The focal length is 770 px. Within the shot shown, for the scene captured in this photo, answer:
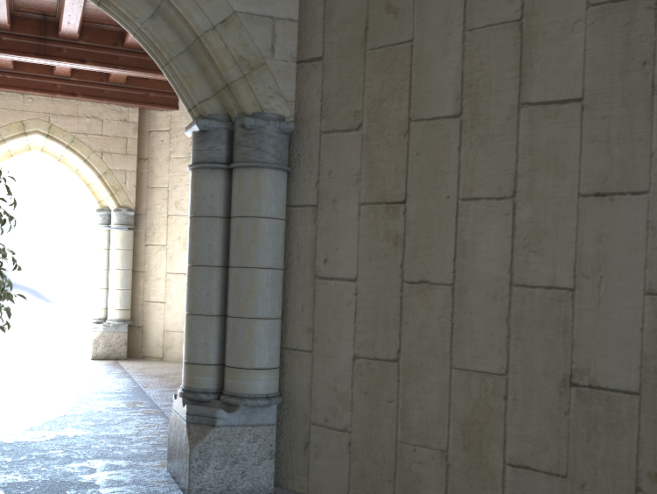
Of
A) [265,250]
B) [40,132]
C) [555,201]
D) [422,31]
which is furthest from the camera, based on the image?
[40,132]

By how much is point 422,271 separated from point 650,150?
0.99m

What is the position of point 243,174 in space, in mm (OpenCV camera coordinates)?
(-389, -329, 3587)

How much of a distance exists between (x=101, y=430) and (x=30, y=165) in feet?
21.4

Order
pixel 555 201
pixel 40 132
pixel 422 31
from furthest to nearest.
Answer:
pixel 40 132 → pixel 422 31 → pixel 555 201

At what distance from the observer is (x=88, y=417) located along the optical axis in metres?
5.29

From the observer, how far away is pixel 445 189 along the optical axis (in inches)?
125

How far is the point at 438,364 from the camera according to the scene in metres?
3.14

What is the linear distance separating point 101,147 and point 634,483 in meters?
7.59

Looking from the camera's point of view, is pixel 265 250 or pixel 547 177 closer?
pixel 547 177

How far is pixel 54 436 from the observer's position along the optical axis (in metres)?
4.62

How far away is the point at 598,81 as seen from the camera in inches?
110

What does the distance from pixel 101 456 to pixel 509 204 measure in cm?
261

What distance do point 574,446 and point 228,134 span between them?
2.06 m

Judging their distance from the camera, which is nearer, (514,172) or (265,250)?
(514,172)

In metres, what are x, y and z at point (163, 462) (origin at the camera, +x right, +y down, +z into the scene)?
(-0.89, 1.15, 4.08)

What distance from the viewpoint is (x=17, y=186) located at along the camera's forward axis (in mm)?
10374

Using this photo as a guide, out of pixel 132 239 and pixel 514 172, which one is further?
pixel 132 239

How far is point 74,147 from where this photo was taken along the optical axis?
8862mm

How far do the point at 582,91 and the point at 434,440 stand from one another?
146 centimetres

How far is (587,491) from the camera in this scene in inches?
107

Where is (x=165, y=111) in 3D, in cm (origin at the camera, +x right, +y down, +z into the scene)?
(-191, -158, 924)

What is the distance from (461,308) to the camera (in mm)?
3095
